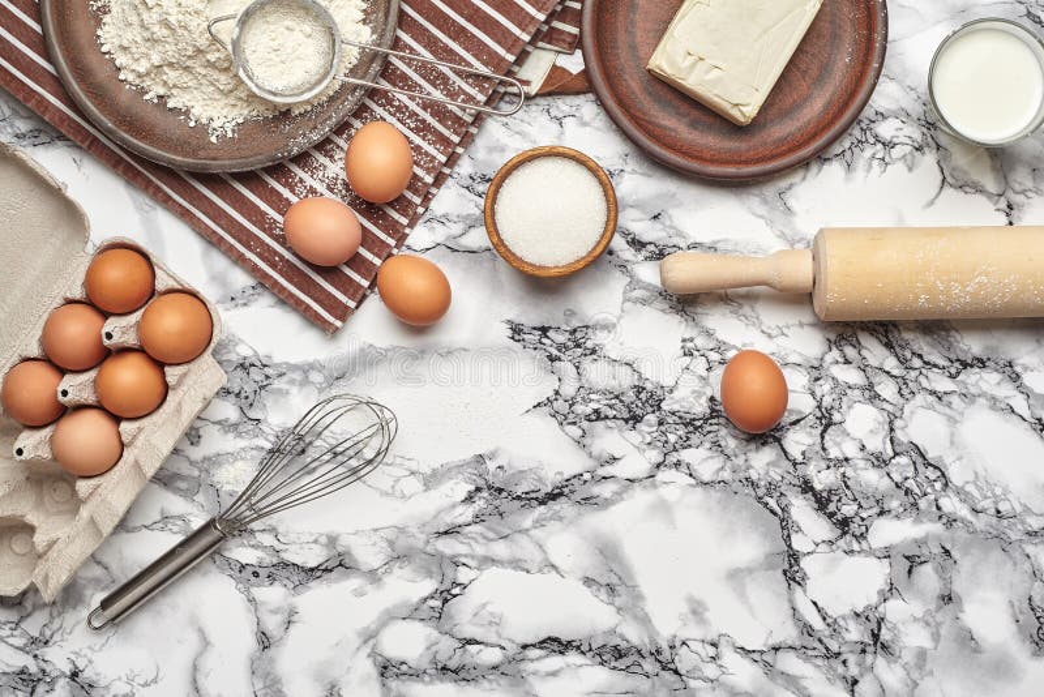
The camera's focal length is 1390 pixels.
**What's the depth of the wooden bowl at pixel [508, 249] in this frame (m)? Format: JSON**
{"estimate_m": 0.938}

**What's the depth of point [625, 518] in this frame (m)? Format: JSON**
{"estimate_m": 0.980}

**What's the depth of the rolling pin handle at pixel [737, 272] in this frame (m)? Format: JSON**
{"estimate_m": 0.937}

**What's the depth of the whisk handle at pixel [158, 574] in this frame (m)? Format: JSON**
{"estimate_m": 0.950}

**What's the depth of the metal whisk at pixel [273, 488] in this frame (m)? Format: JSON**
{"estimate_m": 0.985}

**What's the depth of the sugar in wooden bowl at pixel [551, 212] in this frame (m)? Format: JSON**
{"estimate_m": 0.942}

